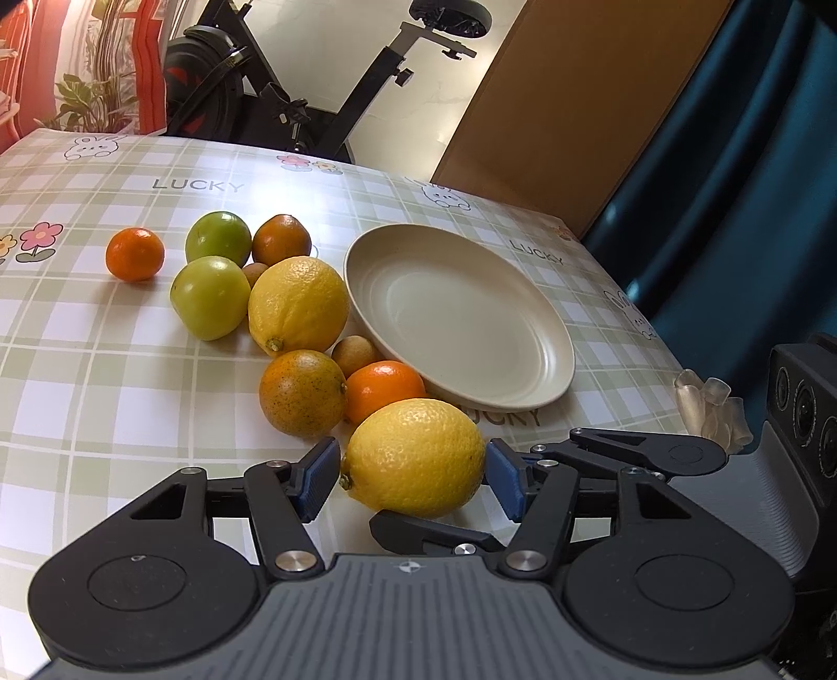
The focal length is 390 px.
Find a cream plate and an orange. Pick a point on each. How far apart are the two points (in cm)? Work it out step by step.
Cream plate: pixel (443, 305), depth ≈ 31.0 cm
Orange: pixel (135, 253), depth ≈ 19.1 cm
Gap across the image ≈ 19.6 cm
Depth gap = 31.0 - 19.1 = 11.9 cm
Total distance = sqrt(gap across the image^2 + depth gap^2) = sqrt(19.6^2 + 11.9^2) = 22.9 cm
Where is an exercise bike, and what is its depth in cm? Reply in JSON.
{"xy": [216, 53], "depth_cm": 75.8}
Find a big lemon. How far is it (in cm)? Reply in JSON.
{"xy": [297, 308], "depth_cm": 18.7}
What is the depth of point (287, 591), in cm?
5.1
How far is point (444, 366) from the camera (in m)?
0.265
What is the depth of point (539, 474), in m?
0.103
